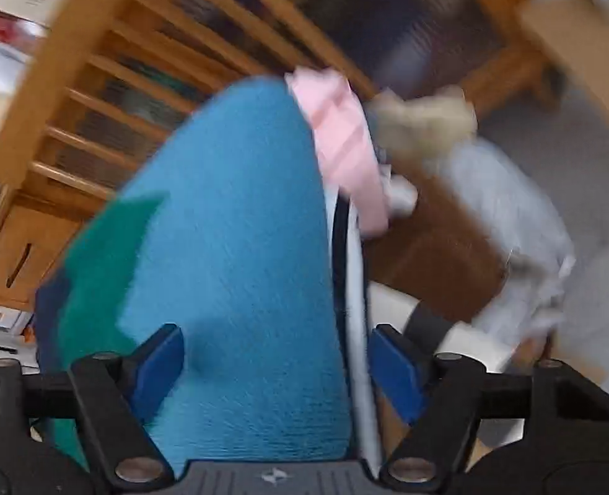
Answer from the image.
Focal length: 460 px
Is the spot at (39, 402) less than 6 cm away from where the picture was taken?
No

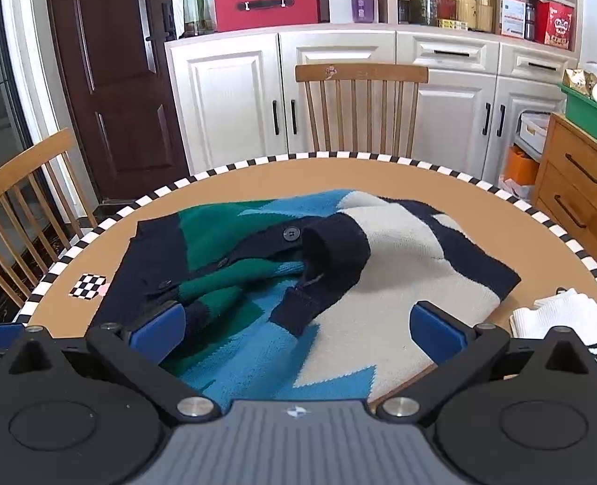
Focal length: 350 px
Is the spot at (208, 107) less than 100 cm away from where the picture was taken?
No

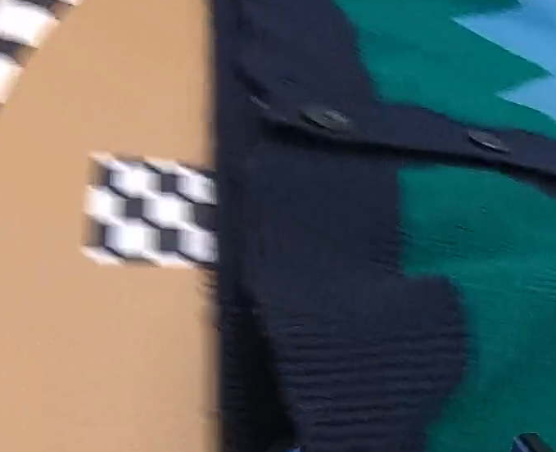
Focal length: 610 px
Is the spot at (488, 383) less than 45 cm away from where the picture was taken?
Yes

